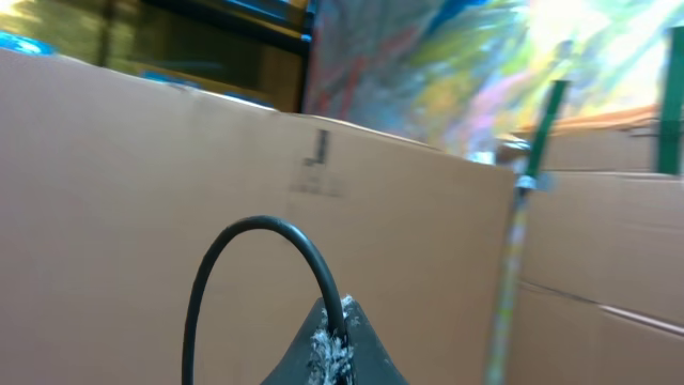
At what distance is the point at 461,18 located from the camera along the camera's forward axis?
1.327 metres

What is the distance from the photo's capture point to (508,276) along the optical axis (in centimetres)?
85.2

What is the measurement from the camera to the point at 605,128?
779 mm

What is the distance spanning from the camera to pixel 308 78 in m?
2.407

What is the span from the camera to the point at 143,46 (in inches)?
82.50

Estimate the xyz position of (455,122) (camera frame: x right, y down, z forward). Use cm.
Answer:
(42.0, -26.3, 129.3)

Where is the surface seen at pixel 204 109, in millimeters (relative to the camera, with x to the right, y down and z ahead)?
(-226, -136, 565)

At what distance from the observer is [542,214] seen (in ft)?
2.869

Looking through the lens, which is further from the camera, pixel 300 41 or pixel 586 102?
pixel 300 41

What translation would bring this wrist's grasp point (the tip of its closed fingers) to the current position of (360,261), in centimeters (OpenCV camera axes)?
(3.5, 10.1, 59.0)

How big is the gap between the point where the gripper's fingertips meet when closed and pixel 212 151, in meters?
0.533

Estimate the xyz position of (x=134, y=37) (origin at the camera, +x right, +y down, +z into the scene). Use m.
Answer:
(-1.260, -0.934, 2.071)

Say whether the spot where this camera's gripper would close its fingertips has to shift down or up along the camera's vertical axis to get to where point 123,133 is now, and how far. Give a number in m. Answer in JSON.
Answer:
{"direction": "up", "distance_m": 0.125}

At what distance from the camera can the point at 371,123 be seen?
1747mm

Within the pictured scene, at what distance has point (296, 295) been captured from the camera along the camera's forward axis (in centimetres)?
64.4

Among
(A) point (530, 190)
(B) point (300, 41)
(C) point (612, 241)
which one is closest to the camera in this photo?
(C) point (612, 241)

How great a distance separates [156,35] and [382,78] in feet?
4.780

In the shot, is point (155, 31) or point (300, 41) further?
point (300, 41)

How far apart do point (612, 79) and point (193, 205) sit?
101.6 cm

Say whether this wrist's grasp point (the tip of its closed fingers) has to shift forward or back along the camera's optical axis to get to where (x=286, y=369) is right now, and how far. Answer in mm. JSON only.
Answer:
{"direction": "back", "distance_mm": 37}

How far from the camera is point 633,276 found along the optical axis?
714 mm

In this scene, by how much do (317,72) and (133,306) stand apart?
2.009m

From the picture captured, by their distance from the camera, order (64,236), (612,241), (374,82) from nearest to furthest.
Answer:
(64,236), (612,241), (374,82)

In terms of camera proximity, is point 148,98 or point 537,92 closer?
point 148,98

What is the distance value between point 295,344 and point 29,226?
23.83 inches

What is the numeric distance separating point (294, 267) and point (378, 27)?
1.534 m

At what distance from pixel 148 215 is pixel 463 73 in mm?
1162
